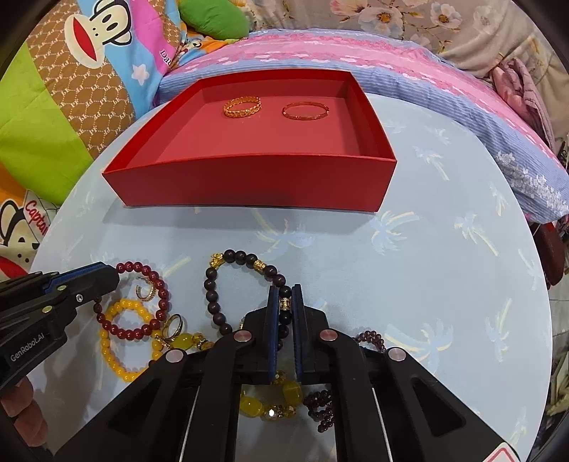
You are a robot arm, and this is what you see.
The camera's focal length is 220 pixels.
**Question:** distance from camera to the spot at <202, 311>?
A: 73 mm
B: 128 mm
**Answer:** B

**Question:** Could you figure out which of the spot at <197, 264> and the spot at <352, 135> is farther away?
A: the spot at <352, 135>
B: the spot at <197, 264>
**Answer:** A

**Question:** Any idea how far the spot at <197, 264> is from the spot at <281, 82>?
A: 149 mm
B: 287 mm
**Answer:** B

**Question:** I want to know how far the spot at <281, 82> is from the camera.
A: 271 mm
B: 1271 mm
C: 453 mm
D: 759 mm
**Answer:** A

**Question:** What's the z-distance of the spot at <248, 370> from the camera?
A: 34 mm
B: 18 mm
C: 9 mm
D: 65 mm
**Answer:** D

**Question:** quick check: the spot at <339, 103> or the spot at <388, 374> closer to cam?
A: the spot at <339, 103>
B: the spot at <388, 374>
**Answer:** B

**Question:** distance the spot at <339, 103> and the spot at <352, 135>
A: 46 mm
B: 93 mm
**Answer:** B

